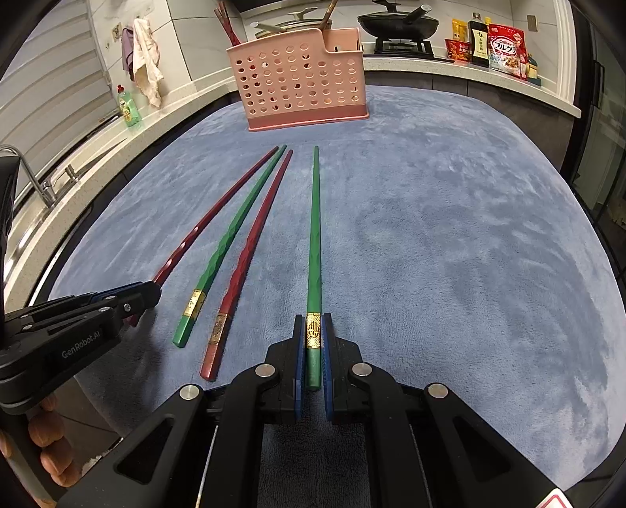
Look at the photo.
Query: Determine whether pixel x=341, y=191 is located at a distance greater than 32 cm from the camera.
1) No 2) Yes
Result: 1
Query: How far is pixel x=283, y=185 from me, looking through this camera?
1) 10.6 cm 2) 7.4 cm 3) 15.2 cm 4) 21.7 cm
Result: 4
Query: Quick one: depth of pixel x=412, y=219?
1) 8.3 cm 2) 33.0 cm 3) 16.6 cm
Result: 3
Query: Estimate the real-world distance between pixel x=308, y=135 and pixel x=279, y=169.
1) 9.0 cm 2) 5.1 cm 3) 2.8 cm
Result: 1
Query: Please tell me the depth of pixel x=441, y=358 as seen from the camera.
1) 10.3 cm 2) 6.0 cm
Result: 1
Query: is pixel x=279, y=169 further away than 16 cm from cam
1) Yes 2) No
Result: 1
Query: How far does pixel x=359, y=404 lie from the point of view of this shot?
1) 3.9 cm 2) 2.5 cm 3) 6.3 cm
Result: 3
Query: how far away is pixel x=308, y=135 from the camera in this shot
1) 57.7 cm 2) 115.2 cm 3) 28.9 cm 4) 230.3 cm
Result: 3
